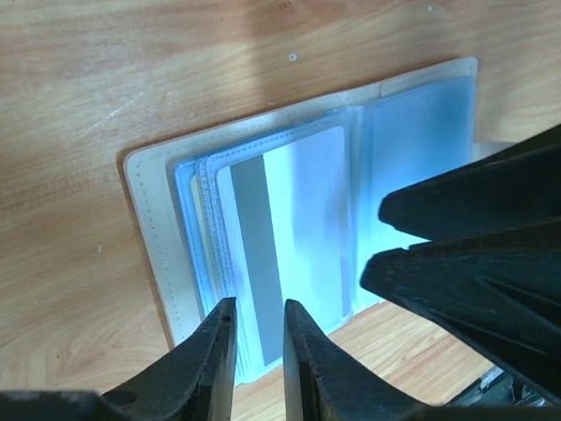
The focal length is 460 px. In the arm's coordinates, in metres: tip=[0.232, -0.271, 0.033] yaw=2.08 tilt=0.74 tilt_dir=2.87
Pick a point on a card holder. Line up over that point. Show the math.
Card holder: at (284, 178)
Spot straight below the gripper: (220, 277)
Error right in the image ~ 0.026 m
Error up in the image ~ 0.035 m
Image right, in the arm's axes = (cos(yaw), sin(yaw)) = (cos(2.08), sin(2.08)) = (-0.487, 0.873)
Image up, in the arm's axes = (-sin(yaw), cos(yaw)) = (-0.873, -0.487)
Move = error right * image right + error up * image up = 0.026 * (-0.487, 0.873) + 0.035 * (-0.873, -0.487) = (-0.043, 0.006) m
New position = tip + move = (0.232, -0.271) + (-0.043, 0.006) = (0.189, -0.265) m
Distance to move = sqrt((-0.043)**2 + 0.006**2) = 0.043 m
Lined up already (within 0.02 m)? 0.043 >= 0.02, so no
